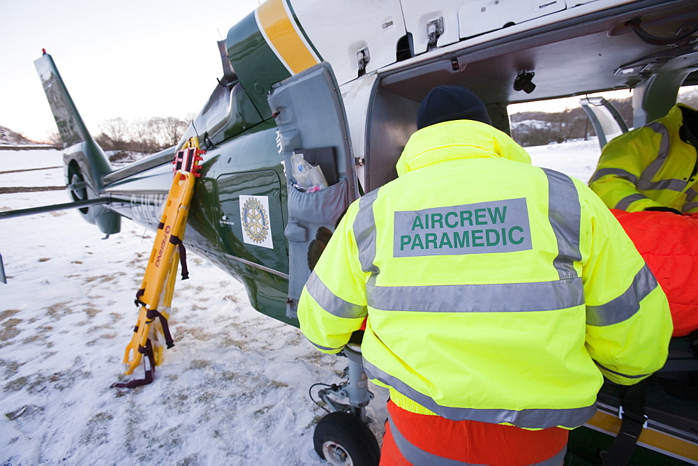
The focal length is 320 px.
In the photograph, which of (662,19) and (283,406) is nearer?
(662,19)

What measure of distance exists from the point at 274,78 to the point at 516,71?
5.23 ft

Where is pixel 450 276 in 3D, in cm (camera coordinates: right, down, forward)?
(25, 11, 81)

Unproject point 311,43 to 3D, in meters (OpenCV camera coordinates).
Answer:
(-0.21, -1.09, 1.86)

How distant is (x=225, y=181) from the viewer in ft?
7.98

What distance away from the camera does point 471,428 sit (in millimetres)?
897

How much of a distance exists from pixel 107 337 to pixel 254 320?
149 cm

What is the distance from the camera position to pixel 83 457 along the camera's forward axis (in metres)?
2.05

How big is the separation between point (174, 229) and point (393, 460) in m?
2.38

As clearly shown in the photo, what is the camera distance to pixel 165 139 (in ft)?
82.4

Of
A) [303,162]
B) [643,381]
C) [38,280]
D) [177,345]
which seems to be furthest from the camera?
[38,280]

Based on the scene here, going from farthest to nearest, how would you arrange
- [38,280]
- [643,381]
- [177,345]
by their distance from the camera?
[38,280]
[177,345]
[643,381]

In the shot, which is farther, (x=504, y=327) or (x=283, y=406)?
(x=283, y=406)

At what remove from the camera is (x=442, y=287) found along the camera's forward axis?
0.81 meters

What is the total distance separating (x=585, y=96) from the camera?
3371 mm

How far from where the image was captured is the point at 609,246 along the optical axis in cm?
83

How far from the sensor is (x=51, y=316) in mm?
3877

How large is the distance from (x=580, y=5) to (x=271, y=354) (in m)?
3.06

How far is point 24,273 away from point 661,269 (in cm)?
789

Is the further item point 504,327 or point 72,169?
point 72,169

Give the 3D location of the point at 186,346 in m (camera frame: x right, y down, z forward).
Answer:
(-1.59, 1.11, 3.17)

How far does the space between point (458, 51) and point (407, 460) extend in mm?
1533

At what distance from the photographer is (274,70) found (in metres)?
2.06
